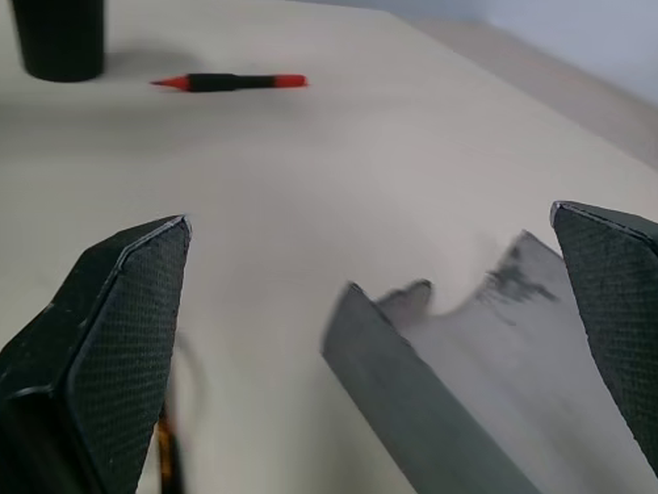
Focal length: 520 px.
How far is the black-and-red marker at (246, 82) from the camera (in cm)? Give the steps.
Real span ≈ 13.2 cm
Endpoints: (153, 82), (306, 82)
Span in pixels = 306 - 153 = 153 px
Distance = focal length * real span / span in pixels = 520 * 13.2 / 153 = 44.9 cm
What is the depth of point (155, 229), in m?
0.085
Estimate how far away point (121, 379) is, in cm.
6.8
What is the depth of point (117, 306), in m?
0.068
